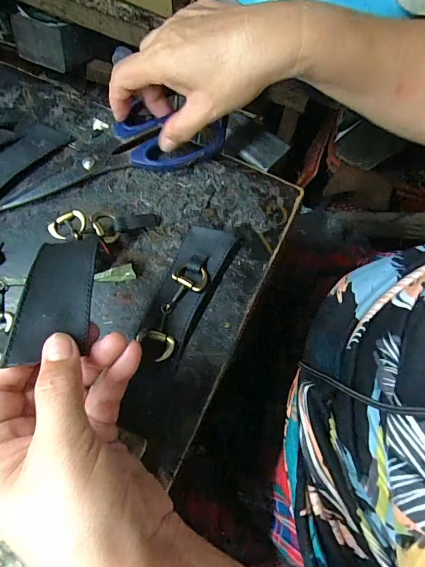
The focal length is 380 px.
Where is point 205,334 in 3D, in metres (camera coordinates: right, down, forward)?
(-0.005, 0.035, 0.265)

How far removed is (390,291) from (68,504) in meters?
0.27

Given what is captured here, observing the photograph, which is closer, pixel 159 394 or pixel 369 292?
pixel 159 394

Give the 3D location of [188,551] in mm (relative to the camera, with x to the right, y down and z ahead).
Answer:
(-11, 118, 172)

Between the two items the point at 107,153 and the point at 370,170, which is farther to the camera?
the point at 370,170

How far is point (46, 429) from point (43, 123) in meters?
0.27

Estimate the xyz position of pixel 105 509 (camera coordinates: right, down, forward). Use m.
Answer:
(-0.042, 0.087, 0.149)

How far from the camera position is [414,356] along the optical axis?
0.807 ft

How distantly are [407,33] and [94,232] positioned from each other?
252 mm

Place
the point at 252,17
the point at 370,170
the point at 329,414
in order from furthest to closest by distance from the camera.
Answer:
the point at 370,170
the point at 329,414
the point at 252,17

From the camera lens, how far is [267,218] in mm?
299

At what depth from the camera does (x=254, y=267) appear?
0.28 m

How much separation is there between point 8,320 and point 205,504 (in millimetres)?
304

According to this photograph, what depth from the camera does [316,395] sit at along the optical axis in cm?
29.7

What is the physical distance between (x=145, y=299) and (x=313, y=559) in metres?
0.23

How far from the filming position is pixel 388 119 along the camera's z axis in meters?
0.31

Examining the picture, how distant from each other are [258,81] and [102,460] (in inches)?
9.38

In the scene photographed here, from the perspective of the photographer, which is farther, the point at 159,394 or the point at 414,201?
the point at 414,201

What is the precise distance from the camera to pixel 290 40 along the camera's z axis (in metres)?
0.23

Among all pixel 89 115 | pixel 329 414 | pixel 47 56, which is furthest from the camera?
pixel 47 56

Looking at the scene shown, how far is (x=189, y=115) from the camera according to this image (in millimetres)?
269

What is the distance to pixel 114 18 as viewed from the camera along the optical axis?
0.82 metres

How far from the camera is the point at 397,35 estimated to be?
252 mm
